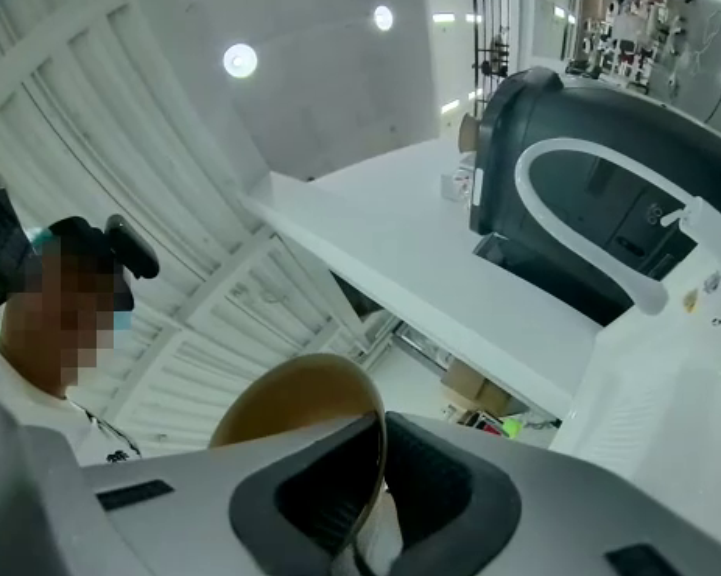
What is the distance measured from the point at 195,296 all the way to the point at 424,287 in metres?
1.831

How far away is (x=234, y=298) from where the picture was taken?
2.011 meters

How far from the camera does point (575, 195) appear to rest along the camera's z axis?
441mm

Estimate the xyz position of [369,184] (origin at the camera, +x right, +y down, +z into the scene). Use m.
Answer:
(0.095, -1.220, 2.655)

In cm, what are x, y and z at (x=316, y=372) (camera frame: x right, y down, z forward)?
(-2.6, 5.0, 13.3)

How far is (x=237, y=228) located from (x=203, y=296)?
0.600 meters

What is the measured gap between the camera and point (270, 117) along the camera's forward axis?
2728 millimetres

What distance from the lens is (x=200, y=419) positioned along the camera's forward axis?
225.3 centimetres

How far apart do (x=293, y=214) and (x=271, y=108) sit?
2728 mm

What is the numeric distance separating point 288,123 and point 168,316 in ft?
9.596

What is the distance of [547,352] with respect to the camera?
485 millimetres

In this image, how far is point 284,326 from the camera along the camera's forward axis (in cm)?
264.7

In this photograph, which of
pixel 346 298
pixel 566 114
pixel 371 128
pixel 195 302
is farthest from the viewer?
pixel 371 128

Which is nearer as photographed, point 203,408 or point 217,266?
point 217,266

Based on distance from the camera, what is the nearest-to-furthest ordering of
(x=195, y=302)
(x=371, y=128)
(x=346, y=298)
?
(x=195, y=302)
(x=346, y=298)
(x=371, y=128)

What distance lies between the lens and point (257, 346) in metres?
2.479

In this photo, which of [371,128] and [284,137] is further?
[371,128]

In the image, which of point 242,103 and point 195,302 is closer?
point 195,302

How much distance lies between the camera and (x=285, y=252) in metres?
1.984

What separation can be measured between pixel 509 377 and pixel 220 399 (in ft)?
9.617

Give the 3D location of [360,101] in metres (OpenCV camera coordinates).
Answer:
(-0.061, -3.090, 3.368)

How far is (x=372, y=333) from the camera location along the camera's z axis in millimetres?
3838

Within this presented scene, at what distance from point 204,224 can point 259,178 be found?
554 mm
